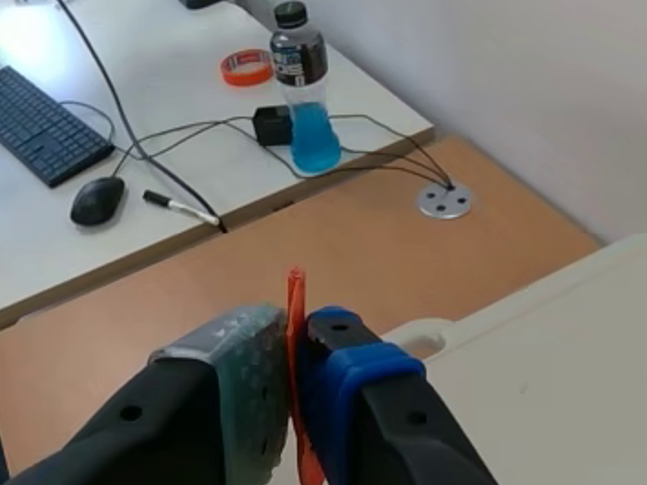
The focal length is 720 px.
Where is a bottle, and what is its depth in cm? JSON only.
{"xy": [299, 46], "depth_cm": 86.2}
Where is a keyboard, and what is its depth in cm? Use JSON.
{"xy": [55, 146], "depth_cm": 108.4}
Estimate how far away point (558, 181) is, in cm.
86.9
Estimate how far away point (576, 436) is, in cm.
42.7
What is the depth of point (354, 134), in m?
1.041
